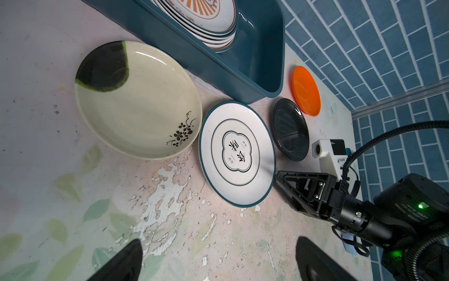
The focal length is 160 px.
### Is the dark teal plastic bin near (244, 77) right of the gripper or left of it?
right

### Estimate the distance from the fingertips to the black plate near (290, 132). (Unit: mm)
Distance is 379 millimeters.

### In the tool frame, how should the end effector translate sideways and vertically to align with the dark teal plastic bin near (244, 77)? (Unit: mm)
Move the gripper 42 millimeters right and 77 millimeters up.

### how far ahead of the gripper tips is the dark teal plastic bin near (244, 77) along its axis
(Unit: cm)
Approx. 19.9 centimeters.

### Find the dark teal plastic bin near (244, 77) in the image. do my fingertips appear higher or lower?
In the image, the fingertips appear lower than the dark teal plastic bin near (244, 77).

